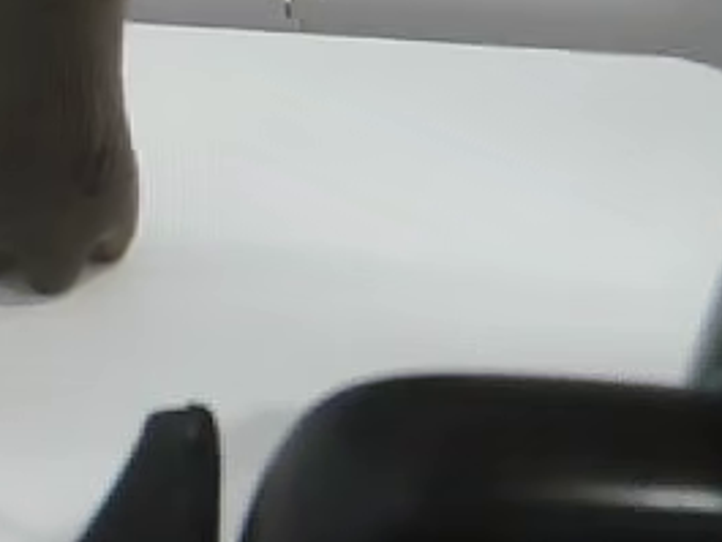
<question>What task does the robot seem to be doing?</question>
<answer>possibly reaching for a bottle</answer>
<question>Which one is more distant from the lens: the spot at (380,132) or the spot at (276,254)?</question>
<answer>The spot at (380,132)</answer>
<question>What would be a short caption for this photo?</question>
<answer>Dark bottle near a black gripper</answer>
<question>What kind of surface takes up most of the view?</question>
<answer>a plain white tabletop</answer>
